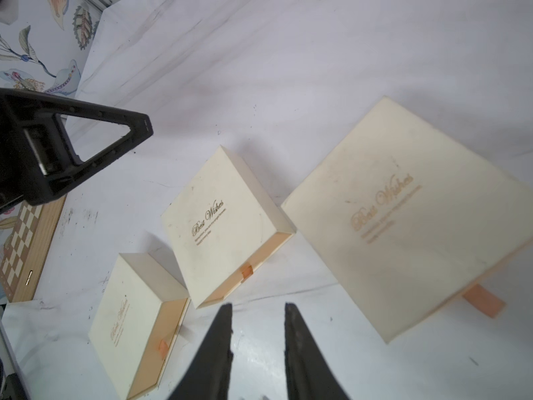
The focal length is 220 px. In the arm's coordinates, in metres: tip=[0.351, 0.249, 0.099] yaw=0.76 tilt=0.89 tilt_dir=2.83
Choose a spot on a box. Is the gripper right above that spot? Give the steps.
Box: pixel (144, 302)
Going straight down, the gripper lands at: (316, 297)
Gap right in the image ≈ -0.152 m
Gap up in the image ≈ -0.010 m
Image right, in the arm's axes = (cos(yaw), sin(yaw)) = (cos(0.76), sin(0.76)) = (0.725, 0.689)
Image up, in the arm's axes = (-sin(yaw), cos(yaw)) = (-0.689, 0.725)
Move = gap right * image right + gap up * image up = -0.152 * (0.725, 0.689) + (-0.010) * (-0.689, 0.725) = (-0.103, -0.112) m
Goal = tip + move = (0.351, 0.249) + (-0.103, -0.112) = (0.248, 0.137) m
Distance to move = sqrt((-0.103)^2 + (-0.112)^2) = 0.152 m
Lined up (within 0.02 m)? 0.152 >= 0.02, so no
